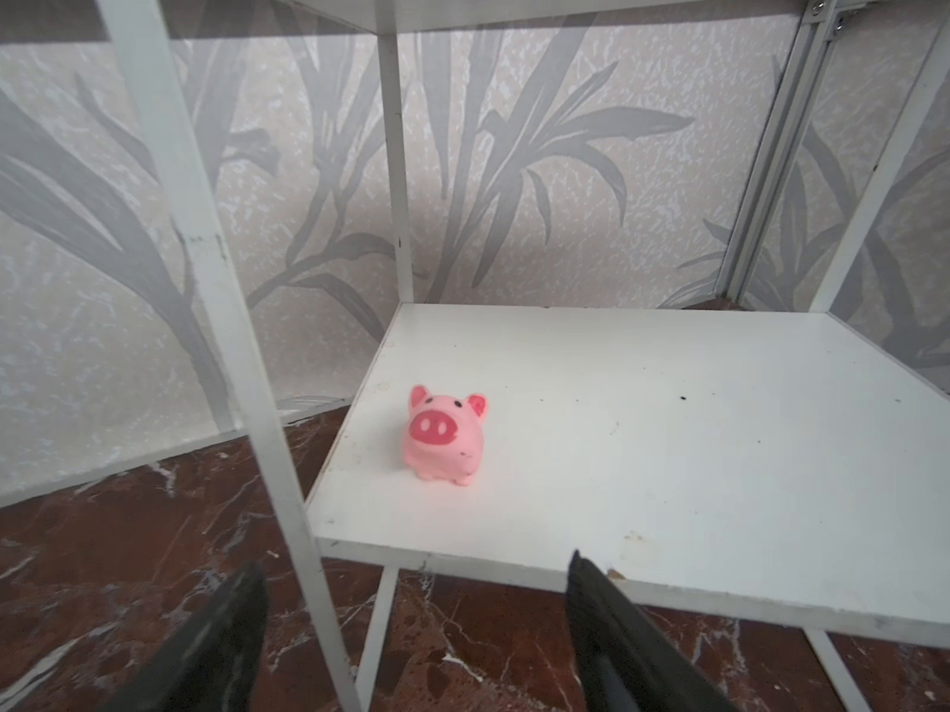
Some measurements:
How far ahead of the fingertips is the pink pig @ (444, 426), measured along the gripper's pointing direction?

About 0.055 m, forward only.

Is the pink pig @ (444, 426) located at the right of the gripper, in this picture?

yes

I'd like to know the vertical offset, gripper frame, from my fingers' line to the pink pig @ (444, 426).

Target offset 0.003 m up.

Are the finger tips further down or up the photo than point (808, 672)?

The finger tips are further up in the photo.

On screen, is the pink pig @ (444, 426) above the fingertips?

Yes.

